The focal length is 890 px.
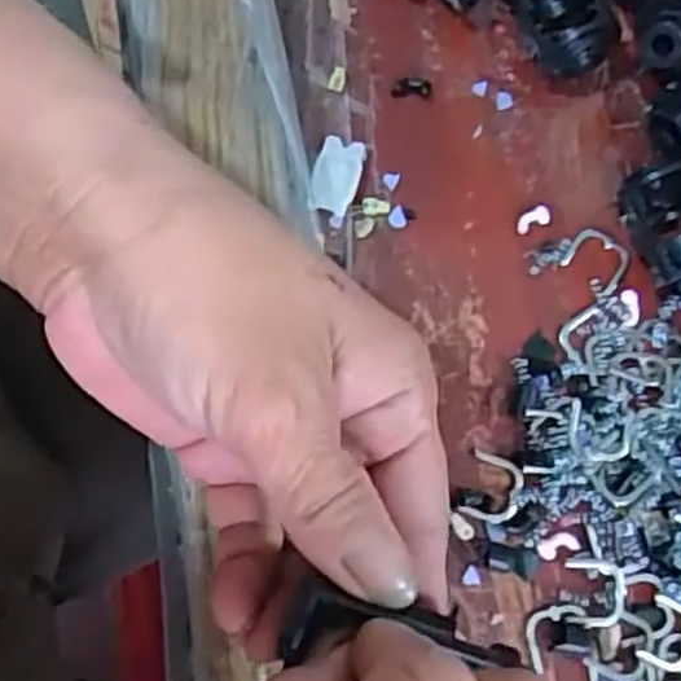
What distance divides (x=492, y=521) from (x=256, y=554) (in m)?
0.08

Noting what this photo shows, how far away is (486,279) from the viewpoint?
10.58 inches

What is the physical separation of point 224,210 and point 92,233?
0.03 metres

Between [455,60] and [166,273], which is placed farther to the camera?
[455,60]

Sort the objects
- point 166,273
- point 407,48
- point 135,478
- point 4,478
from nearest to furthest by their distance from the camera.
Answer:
point 166,273 → point 407,48 → point 4,478 → point 135,478

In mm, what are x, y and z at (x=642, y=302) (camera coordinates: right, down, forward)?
(91, -12, 265)

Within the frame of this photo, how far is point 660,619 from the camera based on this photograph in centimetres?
24.7

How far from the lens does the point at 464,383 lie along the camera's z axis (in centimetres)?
26.2

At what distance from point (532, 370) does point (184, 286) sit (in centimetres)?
12.7

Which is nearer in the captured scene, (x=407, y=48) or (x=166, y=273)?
(x=166, y=273)

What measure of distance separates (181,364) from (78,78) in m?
0.06

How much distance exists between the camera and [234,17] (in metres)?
0.26

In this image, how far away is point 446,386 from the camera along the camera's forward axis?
0.26 meters

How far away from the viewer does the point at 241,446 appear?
0.576ft

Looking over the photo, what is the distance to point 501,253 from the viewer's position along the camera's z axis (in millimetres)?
271

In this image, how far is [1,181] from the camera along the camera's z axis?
188 mm

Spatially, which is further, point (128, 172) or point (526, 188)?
point (526, 188)

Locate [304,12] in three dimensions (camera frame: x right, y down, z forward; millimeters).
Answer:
(-11, -104, 284)

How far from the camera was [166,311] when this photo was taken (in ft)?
0.55

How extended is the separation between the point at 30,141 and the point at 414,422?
96 millimetres

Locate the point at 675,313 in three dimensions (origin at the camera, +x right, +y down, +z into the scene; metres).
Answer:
(0.102, -0.008, 0.266)

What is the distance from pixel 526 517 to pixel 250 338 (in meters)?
0.12

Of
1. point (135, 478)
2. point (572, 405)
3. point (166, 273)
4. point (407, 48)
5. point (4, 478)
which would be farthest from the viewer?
point (135, 478)
